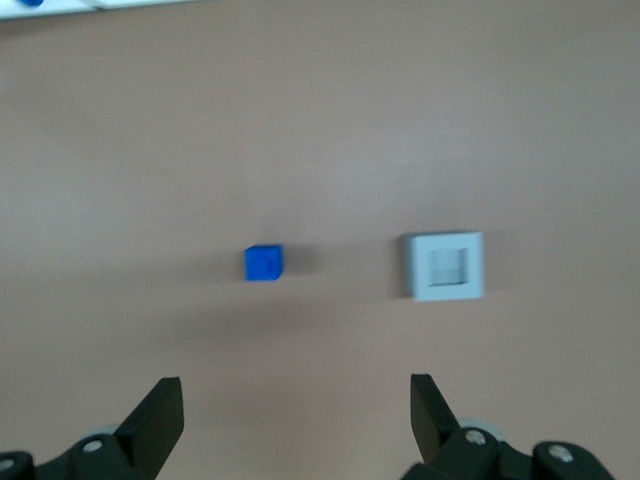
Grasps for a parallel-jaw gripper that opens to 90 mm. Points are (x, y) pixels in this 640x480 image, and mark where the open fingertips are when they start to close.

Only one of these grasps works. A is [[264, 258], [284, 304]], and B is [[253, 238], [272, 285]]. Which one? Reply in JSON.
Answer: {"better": "B", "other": "finger_hits_object"}

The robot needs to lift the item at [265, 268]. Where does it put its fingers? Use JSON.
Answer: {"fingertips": [[243, 263], [288, 261]]}

